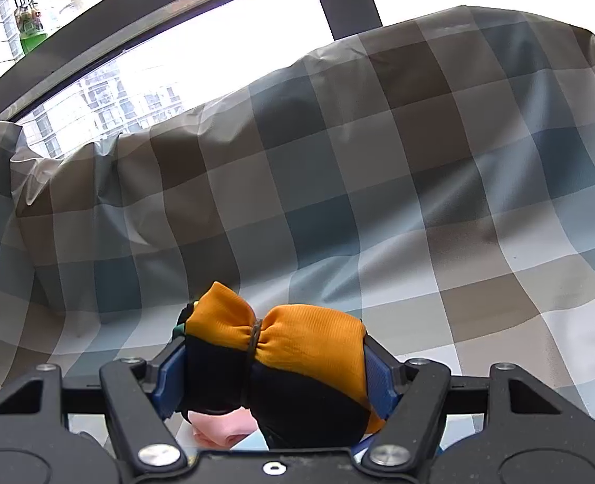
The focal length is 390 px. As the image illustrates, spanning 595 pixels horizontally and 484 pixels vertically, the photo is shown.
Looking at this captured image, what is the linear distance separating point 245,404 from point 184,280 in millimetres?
315

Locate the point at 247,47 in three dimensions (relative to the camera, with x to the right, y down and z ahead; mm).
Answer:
(-82, -327, 604)

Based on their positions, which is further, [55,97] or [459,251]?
[55,97]

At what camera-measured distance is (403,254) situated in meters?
0.336

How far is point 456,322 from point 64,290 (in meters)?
0.450

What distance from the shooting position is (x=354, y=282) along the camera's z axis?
0.338 m

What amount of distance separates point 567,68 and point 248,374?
0.429m

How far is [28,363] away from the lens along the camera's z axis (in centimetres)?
39.9

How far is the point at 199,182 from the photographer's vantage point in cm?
39.9

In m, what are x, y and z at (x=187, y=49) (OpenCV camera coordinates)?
(-0.190, -0.340, 0.616)

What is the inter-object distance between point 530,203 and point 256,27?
51.1 cm

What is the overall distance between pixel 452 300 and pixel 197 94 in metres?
0.545

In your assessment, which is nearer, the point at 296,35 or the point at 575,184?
the point at 575,184

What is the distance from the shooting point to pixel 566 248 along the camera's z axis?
278 millimetres

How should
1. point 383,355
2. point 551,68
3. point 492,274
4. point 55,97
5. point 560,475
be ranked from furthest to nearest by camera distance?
point 55,97 > point 551,68 > point 492,274 > point 383,355 > point 560,475

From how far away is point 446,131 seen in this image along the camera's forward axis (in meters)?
0.346

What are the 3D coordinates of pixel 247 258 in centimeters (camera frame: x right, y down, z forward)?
(-5.1, 1.7, 40.0)

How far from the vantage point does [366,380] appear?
0.119 m

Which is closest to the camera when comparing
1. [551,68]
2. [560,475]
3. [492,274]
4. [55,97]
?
[560,475]

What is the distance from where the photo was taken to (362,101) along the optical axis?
1.182 feet

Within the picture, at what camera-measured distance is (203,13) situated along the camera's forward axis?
592 mm

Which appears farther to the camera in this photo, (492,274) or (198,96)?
(198,96)

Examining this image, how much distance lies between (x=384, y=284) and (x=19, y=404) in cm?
29.6
